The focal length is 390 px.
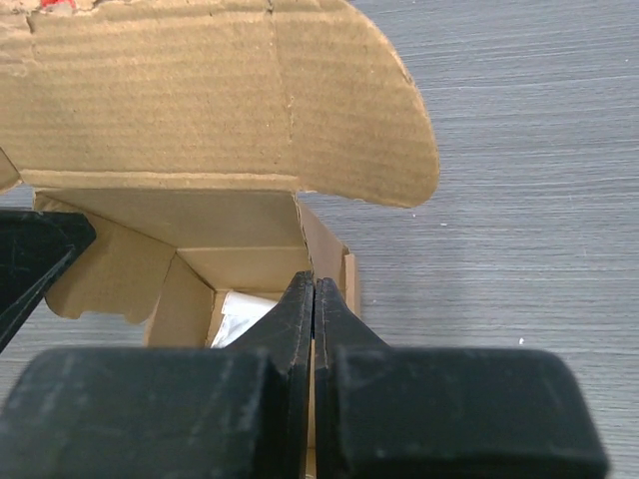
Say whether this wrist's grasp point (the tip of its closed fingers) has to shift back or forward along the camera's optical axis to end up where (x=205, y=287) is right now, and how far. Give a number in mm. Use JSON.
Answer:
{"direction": "forward", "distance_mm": 106}

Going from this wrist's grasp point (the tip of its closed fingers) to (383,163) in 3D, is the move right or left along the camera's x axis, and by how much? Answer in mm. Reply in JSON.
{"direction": "right", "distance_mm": 19}

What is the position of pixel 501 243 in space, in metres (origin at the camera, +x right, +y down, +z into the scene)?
(0.123, 0.003, 0.265)

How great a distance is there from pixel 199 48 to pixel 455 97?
11.04 inches

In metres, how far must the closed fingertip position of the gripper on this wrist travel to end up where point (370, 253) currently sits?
0.134

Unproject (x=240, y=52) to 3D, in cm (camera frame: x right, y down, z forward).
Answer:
(-2.0, -4.5, 9.4)

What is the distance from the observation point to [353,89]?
0.091 meters

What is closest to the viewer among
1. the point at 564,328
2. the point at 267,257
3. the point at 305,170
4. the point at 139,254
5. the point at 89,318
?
the point at 305,170

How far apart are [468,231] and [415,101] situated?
20.4 centimetres

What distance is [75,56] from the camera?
0.338 ft

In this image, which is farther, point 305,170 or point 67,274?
point 67,274

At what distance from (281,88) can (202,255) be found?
0.458 ft

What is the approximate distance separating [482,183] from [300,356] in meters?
0.253

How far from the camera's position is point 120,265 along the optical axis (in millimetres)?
180

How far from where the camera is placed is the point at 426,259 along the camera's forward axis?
0.269 meters

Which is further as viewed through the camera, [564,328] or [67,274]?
[564,328]

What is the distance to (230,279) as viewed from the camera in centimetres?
25.0

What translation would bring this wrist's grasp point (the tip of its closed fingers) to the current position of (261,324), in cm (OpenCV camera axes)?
(-1.2, 0.3, -5.4)

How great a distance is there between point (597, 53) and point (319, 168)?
0.342 meters

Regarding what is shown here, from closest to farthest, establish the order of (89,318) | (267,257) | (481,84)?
(267,257), (89,318), (481,84)

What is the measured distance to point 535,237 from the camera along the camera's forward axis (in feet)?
0.864

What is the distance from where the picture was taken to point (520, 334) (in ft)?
0.783

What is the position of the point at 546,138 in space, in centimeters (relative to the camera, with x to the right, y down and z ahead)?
(17.2, -7.7, 29.6)

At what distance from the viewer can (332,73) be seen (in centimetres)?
9.0

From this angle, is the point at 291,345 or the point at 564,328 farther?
the point at 564,328

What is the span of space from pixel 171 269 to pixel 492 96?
11.11 inches

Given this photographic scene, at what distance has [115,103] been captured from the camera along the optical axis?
0.109m
